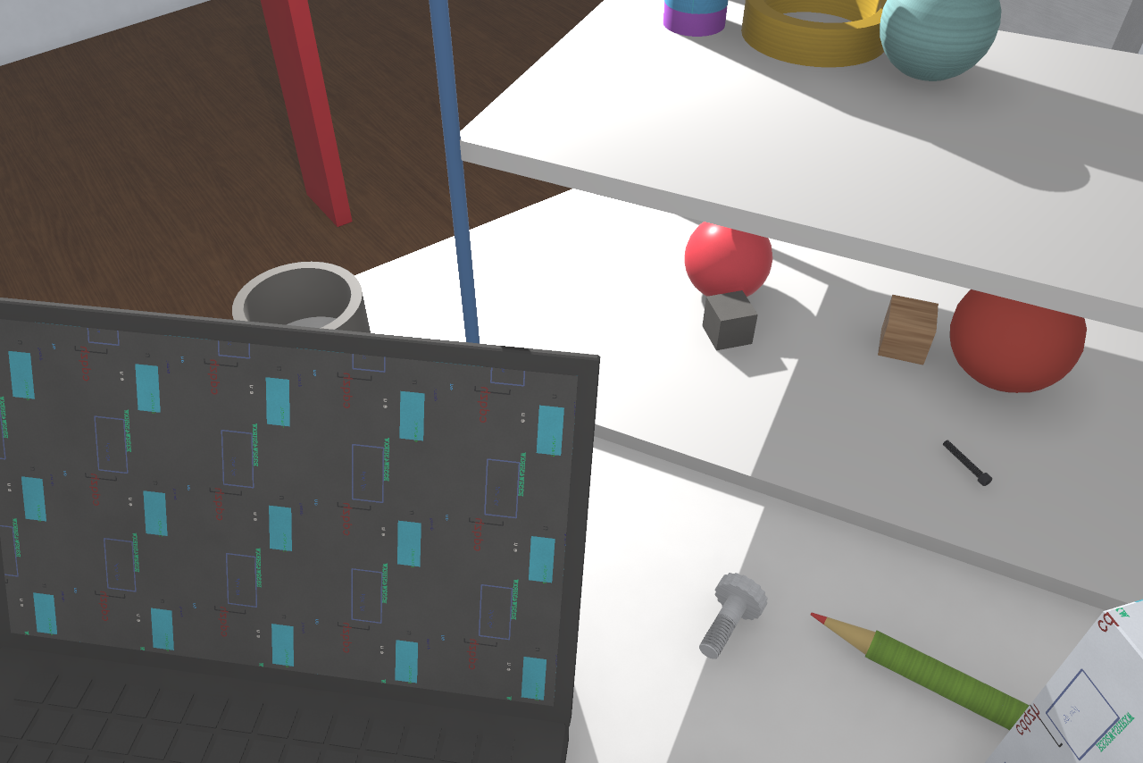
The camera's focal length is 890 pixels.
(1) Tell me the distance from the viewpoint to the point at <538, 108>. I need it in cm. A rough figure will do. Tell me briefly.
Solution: The depth is 52 centimeters.
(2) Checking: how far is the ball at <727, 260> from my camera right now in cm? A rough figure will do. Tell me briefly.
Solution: Looks like 65 centimeters.
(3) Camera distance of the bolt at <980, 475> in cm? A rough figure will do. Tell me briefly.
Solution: 57 centimeters.
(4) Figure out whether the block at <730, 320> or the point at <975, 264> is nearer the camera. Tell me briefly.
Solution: Looks like the point at <975, 264>.
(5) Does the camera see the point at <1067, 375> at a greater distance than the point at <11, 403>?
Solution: Yep.
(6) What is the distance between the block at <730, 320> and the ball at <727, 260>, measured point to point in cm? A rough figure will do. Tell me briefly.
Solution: My estimate is 5 centimeters.
